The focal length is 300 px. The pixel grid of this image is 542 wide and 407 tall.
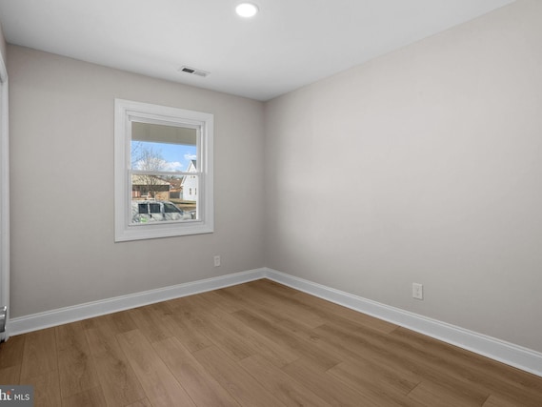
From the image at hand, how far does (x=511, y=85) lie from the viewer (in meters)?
2.07

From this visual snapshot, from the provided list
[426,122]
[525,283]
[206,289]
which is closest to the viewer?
[525,283]

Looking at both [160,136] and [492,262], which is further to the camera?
[160,136]

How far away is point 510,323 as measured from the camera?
211 centimetres

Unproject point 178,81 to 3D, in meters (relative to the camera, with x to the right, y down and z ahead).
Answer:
(-1.05, -1.39, 3.47)

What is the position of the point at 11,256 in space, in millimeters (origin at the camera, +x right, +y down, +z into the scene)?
(-2205, 454, 2599)

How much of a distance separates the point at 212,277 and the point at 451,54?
10.9ft

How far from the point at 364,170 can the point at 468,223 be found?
103 cm

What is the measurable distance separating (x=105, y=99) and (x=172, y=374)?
8.49ft

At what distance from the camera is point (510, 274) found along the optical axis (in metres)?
2.11

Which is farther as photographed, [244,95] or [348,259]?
[244,95]

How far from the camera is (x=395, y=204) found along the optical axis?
2.77 metres

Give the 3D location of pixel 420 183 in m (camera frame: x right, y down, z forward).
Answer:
(1.27, -0.17, 2.58)

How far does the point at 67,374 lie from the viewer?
2.04 meters

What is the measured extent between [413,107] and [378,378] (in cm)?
213

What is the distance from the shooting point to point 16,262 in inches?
103

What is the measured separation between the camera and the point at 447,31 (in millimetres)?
2380

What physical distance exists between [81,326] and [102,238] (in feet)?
2.66

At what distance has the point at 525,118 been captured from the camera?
2.02 m

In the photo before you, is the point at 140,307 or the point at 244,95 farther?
the point at 244,95

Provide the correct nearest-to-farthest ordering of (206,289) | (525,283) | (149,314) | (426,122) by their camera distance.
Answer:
(525,283), (426,122), (149,314), (206,289)

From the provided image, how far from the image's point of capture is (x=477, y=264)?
7.42ft

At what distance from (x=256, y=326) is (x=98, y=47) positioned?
2.83 meters
